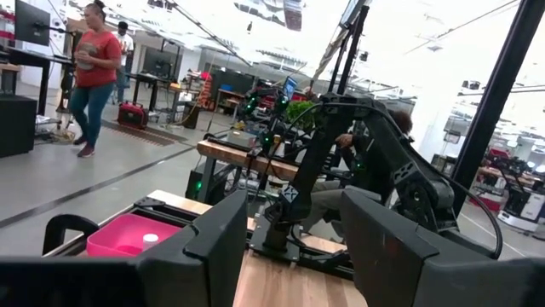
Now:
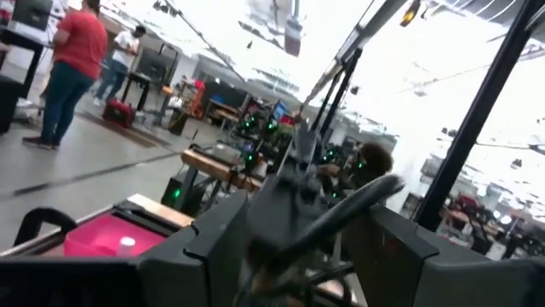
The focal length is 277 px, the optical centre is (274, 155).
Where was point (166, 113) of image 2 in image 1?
[178, 109]
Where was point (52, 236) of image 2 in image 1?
[75, 242]
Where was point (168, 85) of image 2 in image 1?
[175, 81]
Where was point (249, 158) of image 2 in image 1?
[266, 140]
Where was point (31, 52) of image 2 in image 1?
[40, 68]
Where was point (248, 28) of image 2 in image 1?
[245, 9]
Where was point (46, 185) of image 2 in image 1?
[76, 194]
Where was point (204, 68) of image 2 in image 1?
[208, 58]
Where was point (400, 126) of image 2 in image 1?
[417, 86]
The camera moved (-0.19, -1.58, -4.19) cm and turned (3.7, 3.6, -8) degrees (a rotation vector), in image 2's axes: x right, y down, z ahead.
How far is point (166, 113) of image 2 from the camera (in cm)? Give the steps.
Match in image 1: (178, 109)
Lens distortion: small
Corrected for the turn = (178, 109) rotated by (-3.7, -3.6, 8) degrees = (165, 112)
Disparity in x = 165 - 166 = -1 px, too small to triangulate
Estimated depth: about 535.3 cm
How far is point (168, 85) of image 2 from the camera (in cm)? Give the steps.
Match in image 1: (175, 81)
Lens distortion: small
Corrected for the turn = (175, 81) rotated by (-3.7, -3.6, 8) degrees = (167, 84)
Disparity in x = 167 - 168 = -1 px, too small to triangulate
Estimated depth: about 525.7 cm
